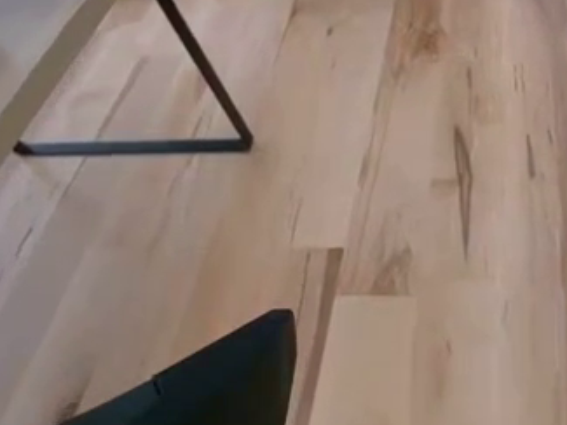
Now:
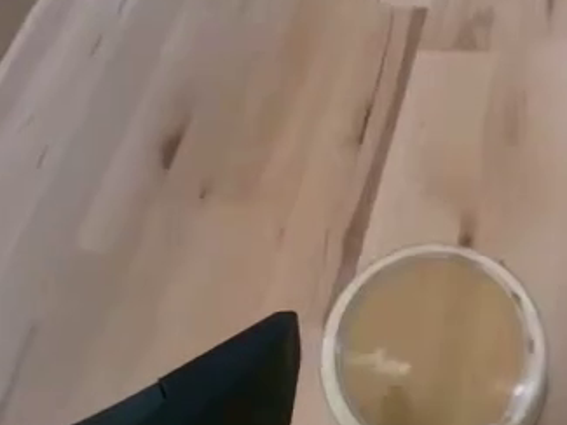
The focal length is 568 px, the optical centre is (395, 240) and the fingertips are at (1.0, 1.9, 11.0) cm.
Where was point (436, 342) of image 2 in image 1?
out of view
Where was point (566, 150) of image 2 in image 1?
[499, 408]
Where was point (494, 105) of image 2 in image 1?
[419, 359]
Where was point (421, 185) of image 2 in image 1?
out of view
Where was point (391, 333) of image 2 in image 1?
out of view
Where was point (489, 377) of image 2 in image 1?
out of view
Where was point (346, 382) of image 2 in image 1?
out of view
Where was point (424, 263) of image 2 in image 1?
out of view
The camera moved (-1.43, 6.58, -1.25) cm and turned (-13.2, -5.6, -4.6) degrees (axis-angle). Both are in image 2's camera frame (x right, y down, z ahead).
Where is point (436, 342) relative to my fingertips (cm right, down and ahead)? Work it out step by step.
In image 1: out of view, so can't triangulate
Estimated depth ≈ 15.0 cm
Right of the camera = (x - centre x) × depth / focal length = (436 - 395) × 15.0 / 568 = 1.1 cm
Down from the camera = (y - centre y) × depth / focal length = (342 - 240) × 15.0 / 568 = 2.7 cm
Offset = (right, down, depth) - fingertips = (1.1, 2.7, 15.0) - (1.0, 1.9, 11.0) = (0.1, 0.8, 4.0) cm
Between the fingers? no
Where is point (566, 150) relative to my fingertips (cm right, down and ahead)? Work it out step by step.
In image 1: (499, 408)
Lens distortion: small
Corrected for the turn = (499, 408) rotated by (13.2, 5.6, 4.6) degrees = (544, 284)
Parallax in y = 284 - 150 = 134 px
Pixels from centre = 284 - 240 = 44 px
Depth = (focal length × move down - pixels from centre × move ahead) / parallax = (568 × 6.58 - 44 × (-1.25)) / 134 = (3737.44 - (-55)) / 134 = 3792.44 / 134 = 28.3 cm
Right of the camera = (x - centre x) × depth / focal length = (566 - 395) × 28.3 / 568 = 8.5 cm
Down from the camera = (y - centre y) × depth / focal length = (150 - 240) × 28.3 / 568 = -4.5 cm
Offset = (right, down, depth) - fingertips = (8.5, -4.5, 28.3) - (1.0, 1.9, 11.0) = (7.5, -6.4, 17.3) cm
Between the fingers? no
